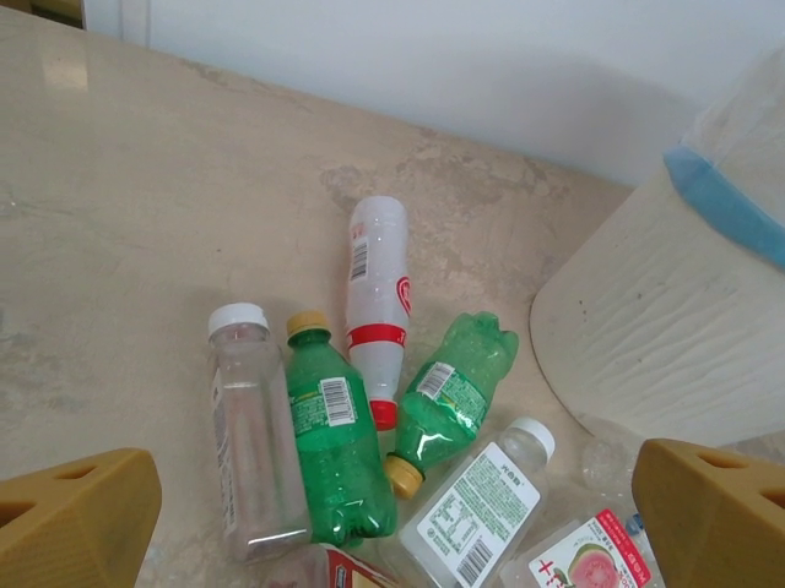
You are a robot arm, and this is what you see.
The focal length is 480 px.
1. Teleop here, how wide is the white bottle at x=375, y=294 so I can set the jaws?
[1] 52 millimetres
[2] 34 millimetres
[1] 52 millimetres
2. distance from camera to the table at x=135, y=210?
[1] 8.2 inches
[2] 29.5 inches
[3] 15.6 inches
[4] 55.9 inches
[3] 15.6 inches
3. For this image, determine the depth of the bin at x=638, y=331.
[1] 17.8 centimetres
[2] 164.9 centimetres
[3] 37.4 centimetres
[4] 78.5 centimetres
[3] 37.4 centimetres
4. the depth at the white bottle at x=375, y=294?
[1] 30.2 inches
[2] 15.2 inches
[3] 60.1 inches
[2] 15.2 inches
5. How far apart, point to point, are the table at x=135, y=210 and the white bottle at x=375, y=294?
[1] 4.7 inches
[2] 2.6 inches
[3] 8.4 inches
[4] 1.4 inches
[3] 8.4 inches
